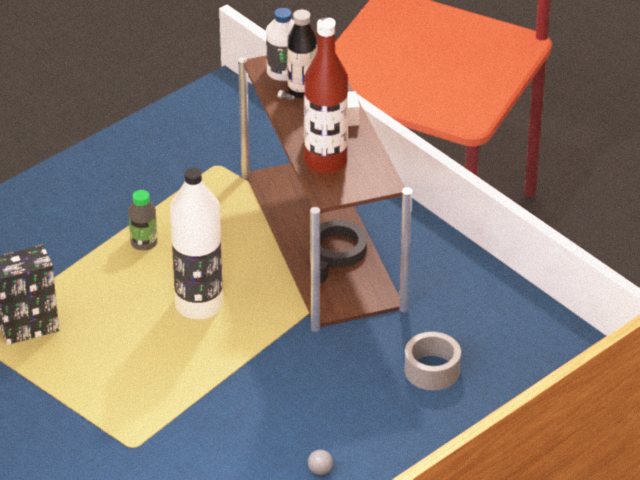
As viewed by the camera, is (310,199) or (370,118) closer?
(310,199)

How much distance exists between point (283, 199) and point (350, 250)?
0.216m

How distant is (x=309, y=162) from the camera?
4303 millimetres

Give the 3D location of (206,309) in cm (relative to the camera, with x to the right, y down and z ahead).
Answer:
(-20.6, 12.6, 441.8)

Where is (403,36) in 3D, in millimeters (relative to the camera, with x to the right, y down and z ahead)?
(188, -457, 5467)

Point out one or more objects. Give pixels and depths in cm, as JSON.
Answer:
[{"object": "ball", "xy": [320, 462], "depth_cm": 411.7}, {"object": "bottle", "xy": [196, 249], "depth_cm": 431.7}]

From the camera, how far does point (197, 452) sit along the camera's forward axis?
4.185 metres

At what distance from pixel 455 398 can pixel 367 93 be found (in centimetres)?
120.0

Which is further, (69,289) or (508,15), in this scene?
(508,15)

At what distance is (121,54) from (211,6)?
30.2cm

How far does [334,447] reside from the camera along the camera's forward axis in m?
4.194

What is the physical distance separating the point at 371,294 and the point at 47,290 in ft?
1.956

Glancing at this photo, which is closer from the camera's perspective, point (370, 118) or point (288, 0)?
point (370, 118)

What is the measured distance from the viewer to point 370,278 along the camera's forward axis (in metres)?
4.501

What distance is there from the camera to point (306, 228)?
4.606 meters

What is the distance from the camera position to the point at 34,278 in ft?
14.114

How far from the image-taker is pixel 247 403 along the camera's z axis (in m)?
4.273

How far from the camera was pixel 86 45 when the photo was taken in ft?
20.357
